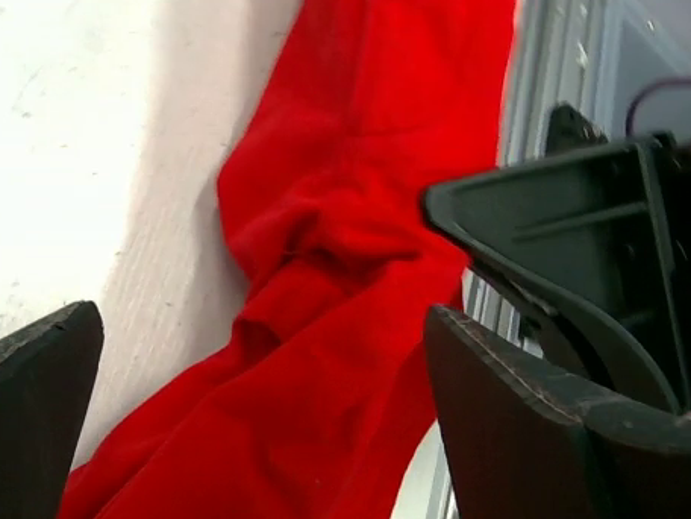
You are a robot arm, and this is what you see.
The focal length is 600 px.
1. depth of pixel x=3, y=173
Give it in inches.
9.3 inches.
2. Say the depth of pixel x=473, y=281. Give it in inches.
16.3 inches.
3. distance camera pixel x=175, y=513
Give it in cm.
17.1 centimeters.
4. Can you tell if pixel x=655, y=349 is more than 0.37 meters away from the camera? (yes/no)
No.
